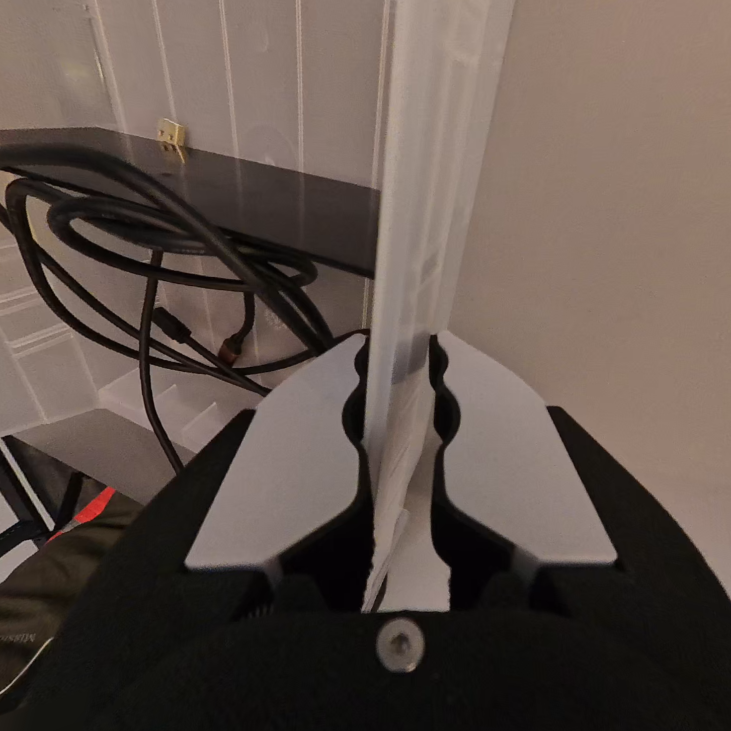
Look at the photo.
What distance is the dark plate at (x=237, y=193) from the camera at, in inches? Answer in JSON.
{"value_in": 5.7}
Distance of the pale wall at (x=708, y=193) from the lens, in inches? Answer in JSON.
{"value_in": 4.4}
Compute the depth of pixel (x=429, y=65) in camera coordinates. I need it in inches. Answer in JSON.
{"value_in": 3.0}
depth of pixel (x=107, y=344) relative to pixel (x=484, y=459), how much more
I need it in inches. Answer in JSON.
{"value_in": 5.7}
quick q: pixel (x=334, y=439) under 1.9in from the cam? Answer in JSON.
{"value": false}
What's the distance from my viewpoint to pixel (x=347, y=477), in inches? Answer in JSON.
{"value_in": 3.1}
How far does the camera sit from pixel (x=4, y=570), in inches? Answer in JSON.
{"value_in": 92.8}
